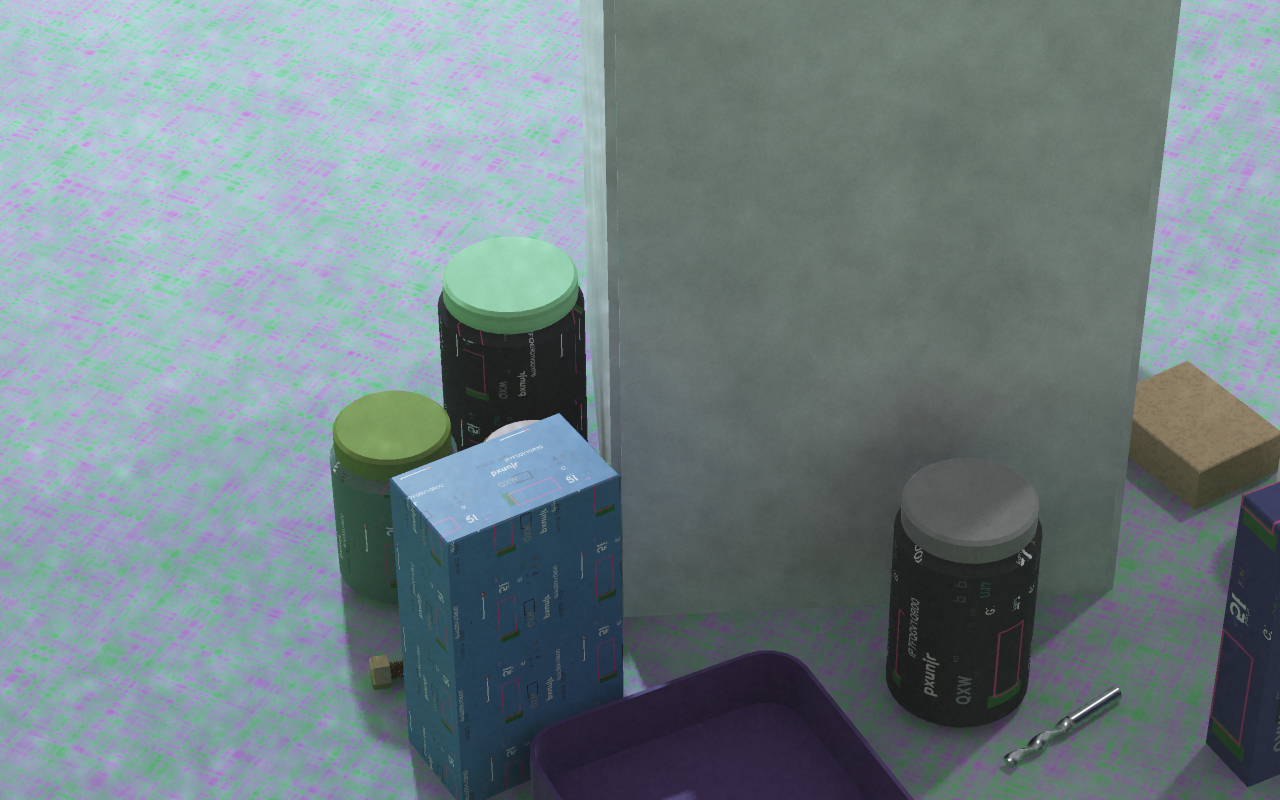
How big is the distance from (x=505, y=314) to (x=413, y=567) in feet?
0.685

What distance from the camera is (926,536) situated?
153.0cm

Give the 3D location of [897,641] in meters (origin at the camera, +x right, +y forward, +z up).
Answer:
(0.132, 1.586, -0.124)

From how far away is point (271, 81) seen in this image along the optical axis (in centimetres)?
209.4

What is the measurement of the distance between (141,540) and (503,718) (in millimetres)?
291

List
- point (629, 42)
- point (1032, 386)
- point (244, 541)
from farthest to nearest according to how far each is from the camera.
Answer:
point (244, 541)
point (1032, 386)
point (629, 42)

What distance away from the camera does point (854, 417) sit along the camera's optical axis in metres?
1.595

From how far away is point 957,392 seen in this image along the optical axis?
158.9cm

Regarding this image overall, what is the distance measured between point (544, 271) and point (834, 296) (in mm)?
208

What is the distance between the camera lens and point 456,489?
4.854ft

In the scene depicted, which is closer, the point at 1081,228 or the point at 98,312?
the point at 1081,228

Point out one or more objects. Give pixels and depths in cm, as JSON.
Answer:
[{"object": "jar", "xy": [963, 592], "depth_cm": 153.6}]

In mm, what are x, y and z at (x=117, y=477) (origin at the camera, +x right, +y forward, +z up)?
(-298, 1766, -44)

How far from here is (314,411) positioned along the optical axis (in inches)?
71.35

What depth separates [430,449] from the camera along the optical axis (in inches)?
63.90

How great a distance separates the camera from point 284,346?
1862mm

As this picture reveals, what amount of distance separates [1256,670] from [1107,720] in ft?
0.350

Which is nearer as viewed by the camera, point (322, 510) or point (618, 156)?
point (618, 156)
